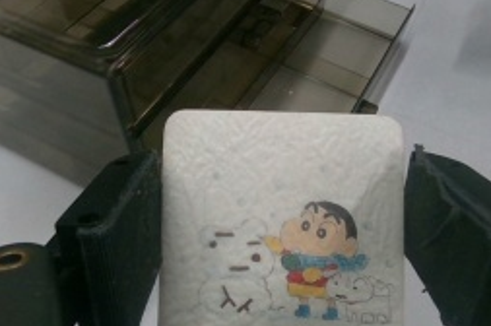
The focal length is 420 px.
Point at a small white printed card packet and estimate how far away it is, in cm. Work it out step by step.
Pixel: (280, 274)
Edge pixels: (164, 231), (403, 236)
Apparent span = sqrt((403 - 164)^2 + (236 - 231)^2) = 239 px
Actual span: about 5.2 cm
Distance = focal length * actual span / apparent span = 420 * 5.2 / 239 = 9.1 cm
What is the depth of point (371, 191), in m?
0.09
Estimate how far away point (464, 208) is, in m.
0.08
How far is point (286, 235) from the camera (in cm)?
9.0
